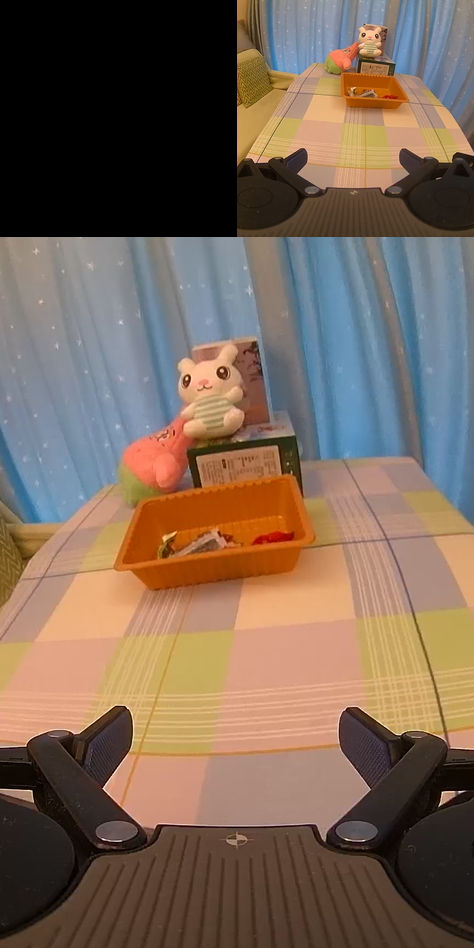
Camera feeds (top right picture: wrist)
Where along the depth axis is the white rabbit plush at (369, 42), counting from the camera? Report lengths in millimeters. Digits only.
666
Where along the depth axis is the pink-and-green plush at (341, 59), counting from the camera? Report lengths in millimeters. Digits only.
739
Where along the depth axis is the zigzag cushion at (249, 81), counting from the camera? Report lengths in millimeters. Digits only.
936
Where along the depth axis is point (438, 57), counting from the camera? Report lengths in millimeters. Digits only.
881
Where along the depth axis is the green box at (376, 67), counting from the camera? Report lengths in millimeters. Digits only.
710
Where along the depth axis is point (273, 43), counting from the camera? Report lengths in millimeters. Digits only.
1133
